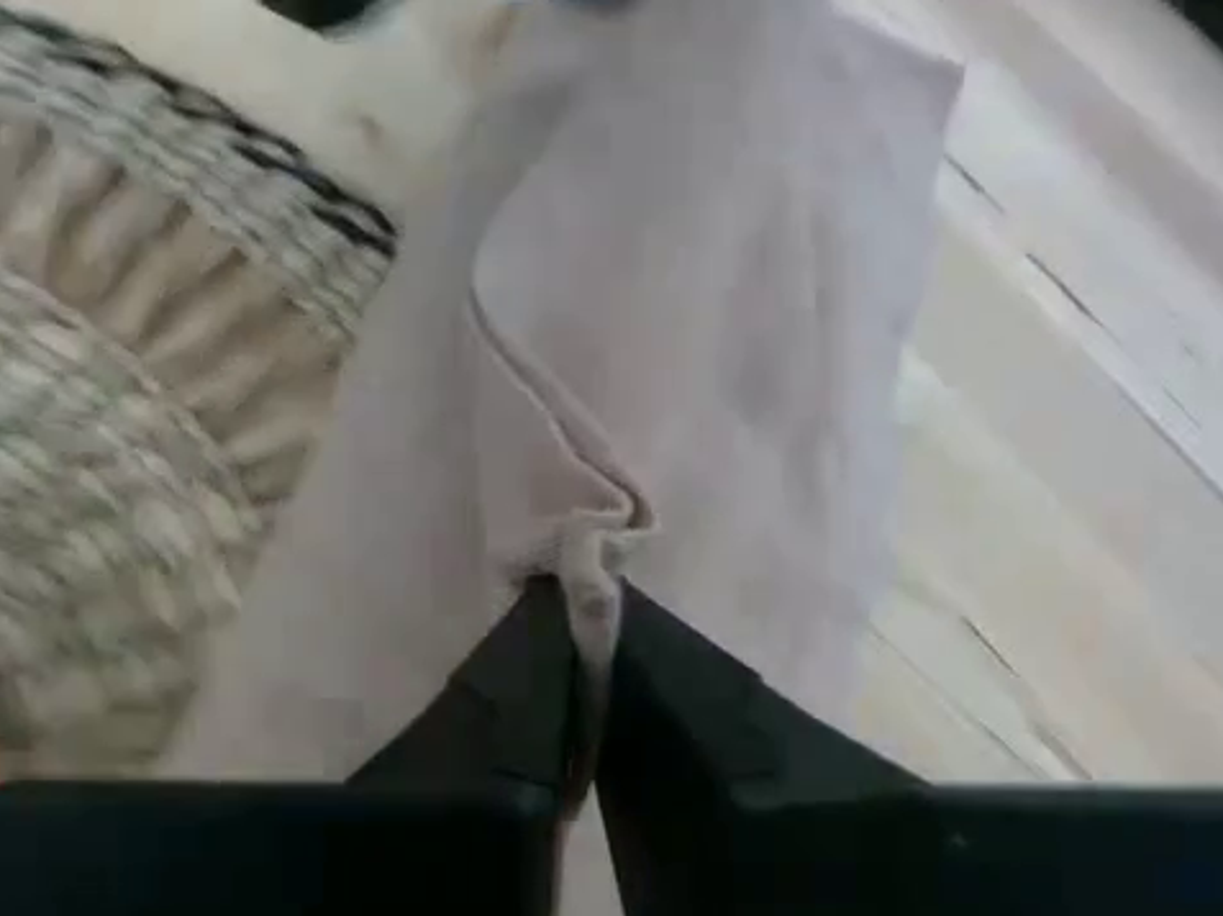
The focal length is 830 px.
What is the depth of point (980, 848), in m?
0.034
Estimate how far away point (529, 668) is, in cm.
7.5
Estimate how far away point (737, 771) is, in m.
0.059
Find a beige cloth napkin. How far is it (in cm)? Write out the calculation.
Pixel: (616, 409)
Opposite edges: (367, 328), (880, 569)
Apparent span = √((880 − 367)² + (569 − 328)²) = 567 px
Actual span ≈ 13.2 cm
Distance = focal length × actual span ÷ apparent span = 830 × 13.2 ÷ 567 = 19.3 cm
